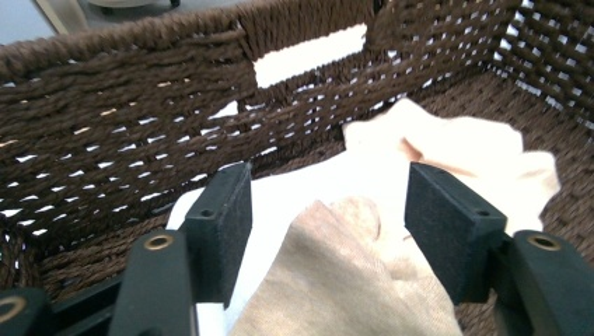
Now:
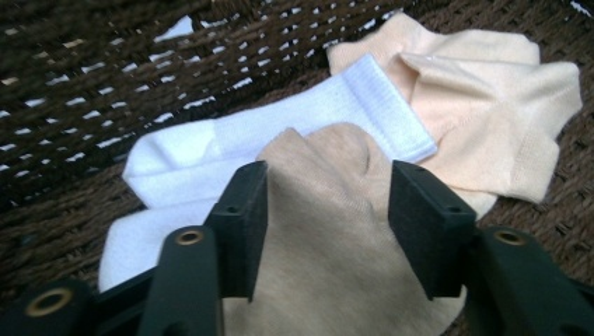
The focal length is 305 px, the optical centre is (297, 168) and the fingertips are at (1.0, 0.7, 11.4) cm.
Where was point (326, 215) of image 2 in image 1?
[348, 274]
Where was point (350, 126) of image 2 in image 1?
[365, 199]
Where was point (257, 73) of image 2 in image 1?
[282, 143]
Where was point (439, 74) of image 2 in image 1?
[437, 154]
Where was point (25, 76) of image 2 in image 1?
[106, 145]
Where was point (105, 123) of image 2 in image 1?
[152, 181]
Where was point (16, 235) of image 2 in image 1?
[62, 278]
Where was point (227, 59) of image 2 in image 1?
[261, 133]
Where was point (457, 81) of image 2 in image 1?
[453, 162]
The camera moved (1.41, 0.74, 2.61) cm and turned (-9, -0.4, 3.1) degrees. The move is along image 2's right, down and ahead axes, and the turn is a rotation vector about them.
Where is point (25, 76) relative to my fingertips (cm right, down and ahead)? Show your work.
Match in image 1: (106, 145)
Lens distortion: small
Without the rotation = (106, 145) rotated by (9, 0.4, -3.1) degrees = (103, 107)
Disparity in x = 103 - 25 = 78 px
Pixels from centre = 103 - 297 = -194 px
Depth = (focal length * move right - pixels from centre * move ahead) / disparity = (305 * 1.41 - (-194) * 2.61) / 78 = (430.05 - (-506.34)) / 78 = 936.39 / 78 = 12.0 cm
Right of the camera = (x - centre x) * depth / focal length = (25 - 297) * 12.0 / 305 = -10.7 cm
Down from the camera = (y - centre y) * depth / focal length = (76 - 168) * 12.0 / 305 = -3.6 cm
From the fingertips = (right, down, depth) - fingertips = (-10.7, -3.6, 12.0) - (1.0, 0.7, 11.4) = (-11.7, -4.3, 0.6) cm
Is that point where the fingertips would close? no
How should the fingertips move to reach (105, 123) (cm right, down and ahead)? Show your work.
Match in image 1: (152, 181)
Lens distortion: small
Without the rotation = (152, 181) rotated by (9, 0.4, -3.1) degrees = (154, 141)
Disparity in x = 154 - 105 = 49 px
Pixels from centre = 154 - 297 = -143 px
Depth = (focal length * move right - pixels from centre * move ahead) / disparity = (305 * 1.41 - (-143) * 2.61) / 49 = (430.05 - (-373.23)) / 49 = 803.28 / 49 = 16.4 cm
Right of the camera = (x - centre x) * depth / focal length = (105 - 297) * 16.4 / 305 = -10.3 cm
Down from the camera = (y - centre y) * depth / focal length = (123 - 168) * 16.4 / 305 = -2.4 cm
From the fingertips = (right, down, depth) - fingertips = (-10.3, -2.4, 16.4) - (1.0, 0.7, 11.4) = (-11.3, -3.1, 5.0) cm
Is that point where the fingertips would close? no
